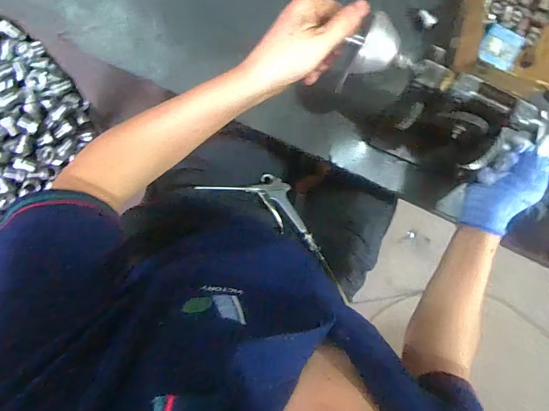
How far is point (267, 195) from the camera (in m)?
0.596
